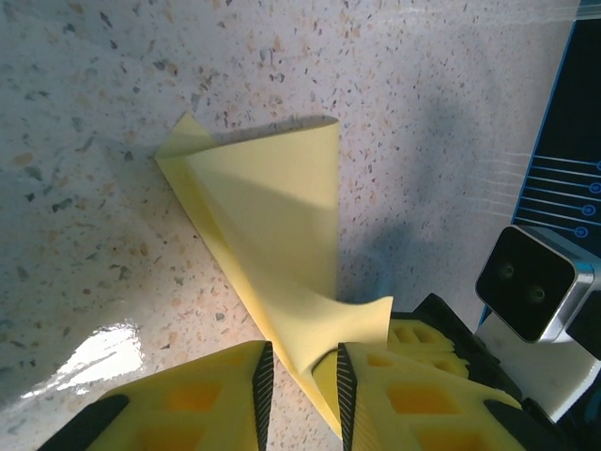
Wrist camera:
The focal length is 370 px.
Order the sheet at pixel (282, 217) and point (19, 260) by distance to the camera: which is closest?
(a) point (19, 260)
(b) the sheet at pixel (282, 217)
a
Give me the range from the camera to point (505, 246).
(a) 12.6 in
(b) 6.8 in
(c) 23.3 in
b
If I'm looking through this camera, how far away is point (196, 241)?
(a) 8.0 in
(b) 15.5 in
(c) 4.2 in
c
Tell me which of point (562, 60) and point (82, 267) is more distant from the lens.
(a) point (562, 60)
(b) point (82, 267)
a
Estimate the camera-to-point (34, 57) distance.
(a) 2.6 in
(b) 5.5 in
a
